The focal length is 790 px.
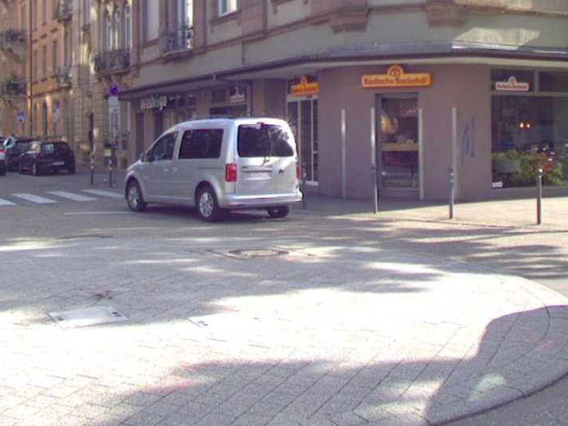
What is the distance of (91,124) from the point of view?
39333 millimetres

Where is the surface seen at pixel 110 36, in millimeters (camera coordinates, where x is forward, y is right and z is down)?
(34665, -7829, -7663)

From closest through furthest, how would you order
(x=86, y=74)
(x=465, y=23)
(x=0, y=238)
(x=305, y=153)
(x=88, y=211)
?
(x=0, y=238), (x=305, y=153), (x=88, y=211), (x=465, y=23), (x=86, y=74)

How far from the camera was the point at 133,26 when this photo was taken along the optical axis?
31.4 metres

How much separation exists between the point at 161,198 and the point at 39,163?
18.5 metres

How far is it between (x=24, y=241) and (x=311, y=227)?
4.55m

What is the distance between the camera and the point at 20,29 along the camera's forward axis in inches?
2087

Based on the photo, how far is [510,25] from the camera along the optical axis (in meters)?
18.2

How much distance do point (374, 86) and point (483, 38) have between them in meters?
2.67

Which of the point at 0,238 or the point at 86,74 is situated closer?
the point at 0,238

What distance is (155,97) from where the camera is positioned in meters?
27.8

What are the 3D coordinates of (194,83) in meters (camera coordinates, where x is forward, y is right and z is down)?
(23.26, -2.68, -3.75)

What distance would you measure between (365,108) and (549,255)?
874 centimetres

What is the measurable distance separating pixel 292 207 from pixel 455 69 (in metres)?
5.60

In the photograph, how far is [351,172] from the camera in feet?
59.9

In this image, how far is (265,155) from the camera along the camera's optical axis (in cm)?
1339

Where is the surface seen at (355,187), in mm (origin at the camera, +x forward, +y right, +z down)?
(18247, 1616, -570)

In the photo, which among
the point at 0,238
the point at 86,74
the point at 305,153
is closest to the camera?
the point at 0,238

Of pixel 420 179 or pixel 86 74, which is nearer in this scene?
pixel 420 179

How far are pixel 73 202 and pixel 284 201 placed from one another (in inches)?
293

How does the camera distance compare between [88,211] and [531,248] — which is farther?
[88,211]

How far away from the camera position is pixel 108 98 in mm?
31249

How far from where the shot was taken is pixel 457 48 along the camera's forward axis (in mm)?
16204
